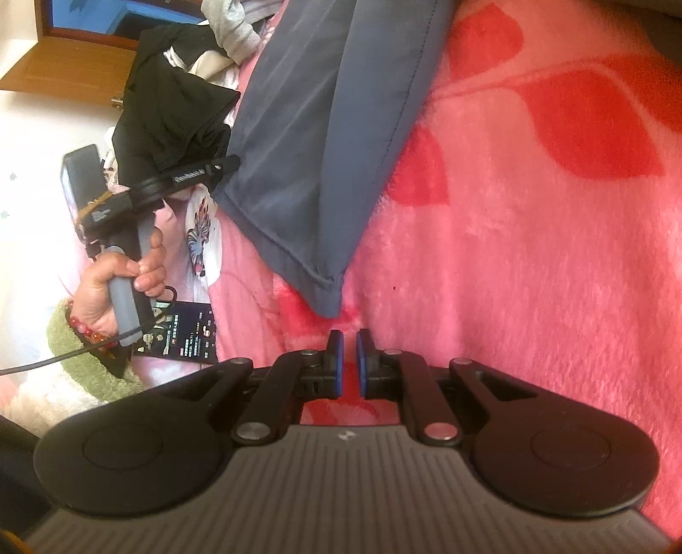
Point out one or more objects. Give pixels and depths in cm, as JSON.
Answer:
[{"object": "pink blanket", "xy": [532, 264], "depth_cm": 10.2}, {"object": "phone", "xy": [188, 336], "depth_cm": 36.8}]

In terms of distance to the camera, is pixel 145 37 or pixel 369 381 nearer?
pixel 369 381

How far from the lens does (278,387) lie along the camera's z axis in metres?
0.076

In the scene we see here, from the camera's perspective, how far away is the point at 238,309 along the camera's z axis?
0.307 meters

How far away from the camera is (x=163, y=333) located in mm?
362

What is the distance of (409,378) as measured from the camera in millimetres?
81

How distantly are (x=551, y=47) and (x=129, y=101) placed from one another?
0.592 metres

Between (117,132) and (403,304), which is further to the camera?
(117,132)

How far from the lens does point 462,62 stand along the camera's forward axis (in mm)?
123

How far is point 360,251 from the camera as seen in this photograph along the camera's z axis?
0.572ft

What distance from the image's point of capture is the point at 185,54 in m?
0.386

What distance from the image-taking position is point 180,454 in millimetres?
47

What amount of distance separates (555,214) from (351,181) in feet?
0.329

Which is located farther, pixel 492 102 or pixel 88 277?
pixel 88 277

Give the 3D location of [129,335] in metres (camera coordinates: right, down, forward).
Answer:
(-0.204, 0.062, 0.247)

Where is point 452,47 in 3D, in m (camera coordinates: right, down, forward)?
(0.053, -0.112, 0.126)

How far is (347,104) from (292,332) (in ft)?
0.506

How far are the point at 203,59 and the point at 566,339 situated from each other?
1.838 feet
